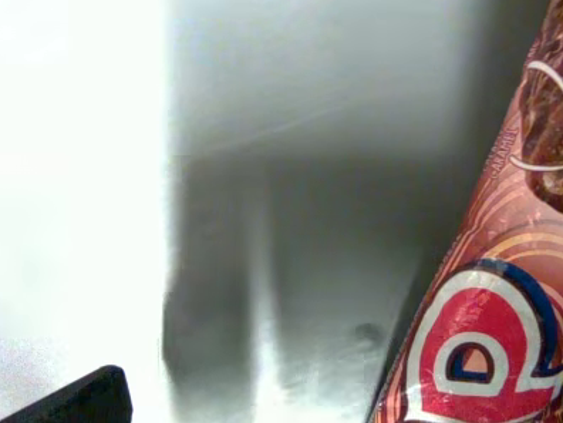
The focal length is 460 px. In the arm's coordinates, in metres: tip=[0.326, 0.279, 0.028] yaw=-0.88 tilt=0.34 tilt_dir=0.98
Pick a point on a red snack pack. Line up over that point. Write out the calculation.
Red snack pack: pixel (522, 305)
Where the gripper would land: (344, 373)
Error right in the picture ≈ 0.033 m
Error up in the picture ≈ 0.022 m
Picture right, in the arm's axes = (cos(yaw), sin(yaw)) = (cos(-0.88), sin(-0.88)) = (0.637, -0.771)
Picture up, in the arm's axes = (-sin(yaw), cos(yaw)) = (0.771, 0.637)
Move = error right * picture right + error up * picture up = 0.033 * (0.637, -0.771) + 0.022 * (0.771, 0.637) = (0.038, -0.011) m
Target = tip + move = (0.326, 0.279) + (0.038, -0.011) = (0.364, 0.268) m
Length of the move = sqrt(0.038^2 + (-0.011)^2) = 0.040 m
Lined up to begin with (within 0.02 m)? 0.040 >= 0.02, so no
